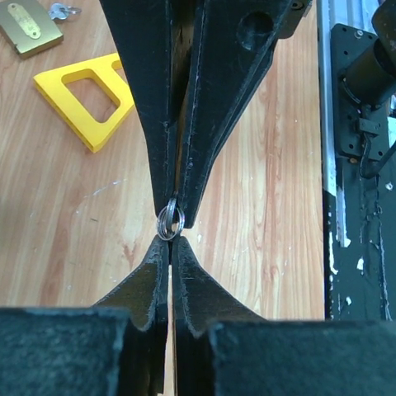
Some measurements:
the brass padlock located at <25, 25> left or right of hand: Left
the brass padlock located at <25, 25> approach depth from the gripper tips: 11.5 inches
